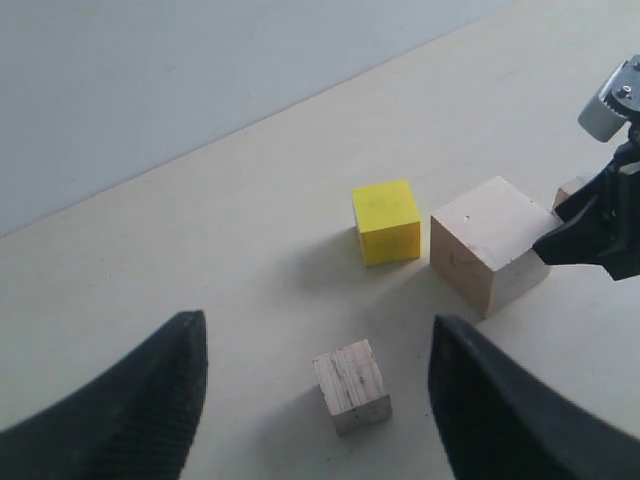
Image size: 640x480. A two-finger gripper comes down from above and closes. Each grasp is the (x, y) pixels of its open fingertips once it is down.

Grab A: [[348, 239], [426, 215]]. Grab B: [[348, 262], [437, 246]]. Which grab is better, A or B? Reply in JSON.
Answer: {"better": "A", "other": "blocked"}

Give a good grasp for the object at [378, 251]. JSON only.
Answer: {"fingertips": [[347, 231], [425, 215]]}

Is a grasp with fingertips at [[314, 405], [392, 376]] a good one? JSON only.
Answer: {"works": true}

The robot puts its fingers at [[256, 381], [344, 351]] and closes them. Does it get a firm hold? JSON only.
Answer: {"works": false, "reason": "slips"}

